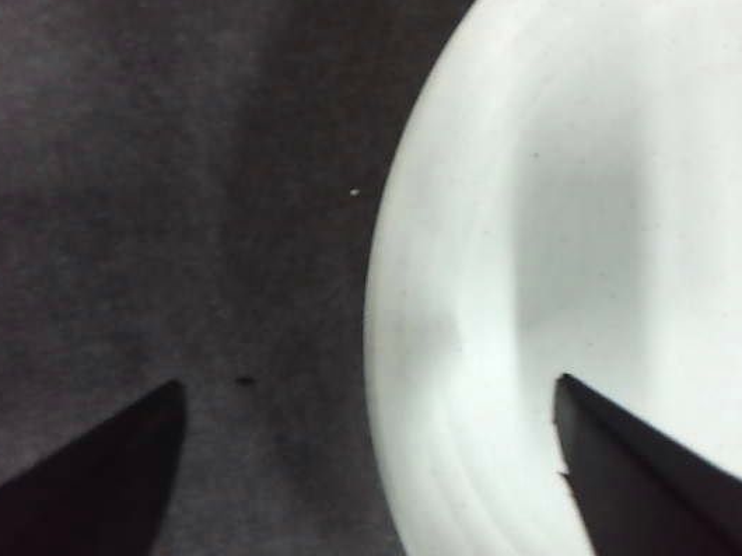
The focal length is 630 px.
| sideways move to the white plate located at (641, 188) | right 6.1 centimetres |
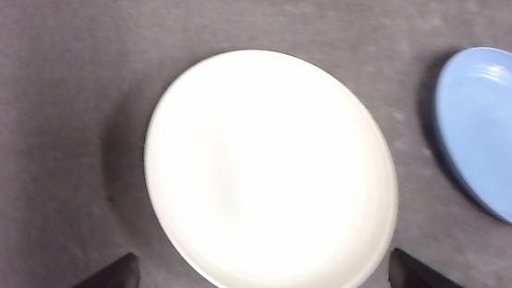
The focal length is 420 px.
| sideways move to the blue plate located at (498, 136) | right 24.9 centimetres |
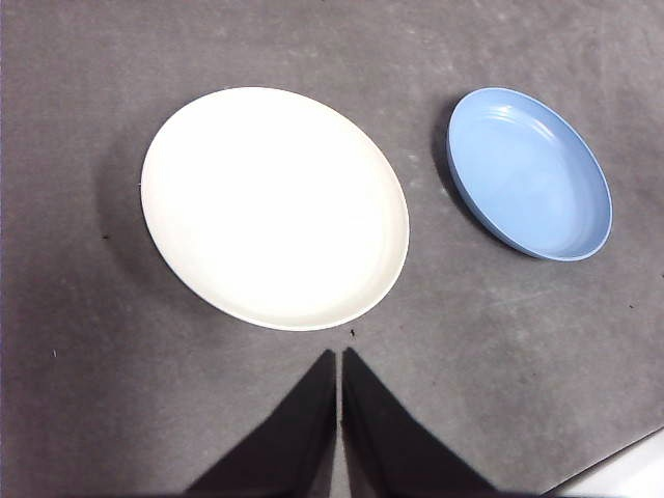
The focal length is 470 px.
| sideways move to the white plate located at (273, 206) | left 5.4 centimetres |
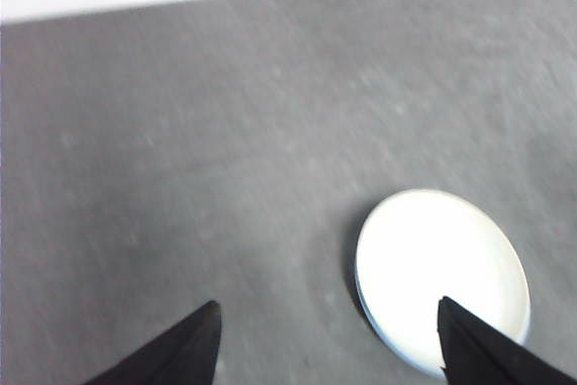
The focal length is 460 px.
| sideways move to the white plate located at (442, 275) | right 12.7 centimetres |
